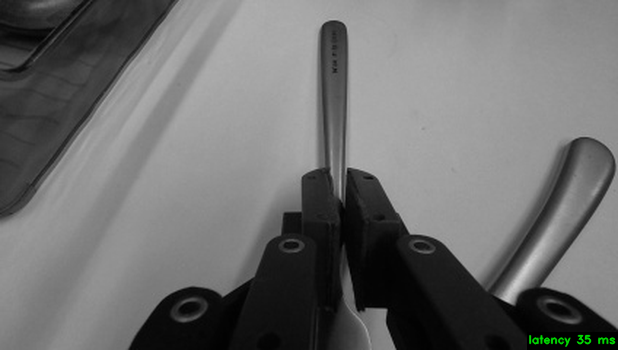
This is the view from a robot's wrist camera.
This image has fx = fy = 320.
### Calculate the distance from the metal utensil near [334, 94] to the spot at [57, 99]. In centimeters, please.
approx. 10.6cm

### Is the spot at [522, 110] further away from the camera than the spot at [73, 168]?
yep

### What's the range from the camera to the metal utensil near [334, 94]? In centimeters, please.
approx. 14.2cm

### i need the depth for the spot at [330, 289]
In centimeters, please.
approx. 8.4cm

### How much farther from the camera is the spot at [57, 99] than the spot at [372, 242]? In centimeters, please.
approx. 3.6cm

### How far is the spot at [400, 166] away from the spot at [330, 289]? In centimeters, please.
approx. 6.4cm

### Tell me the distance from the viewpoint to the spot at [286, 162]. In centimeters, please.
approx. 12.6cm

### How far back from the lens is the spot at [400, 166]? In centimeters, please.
approx. 12.8cm

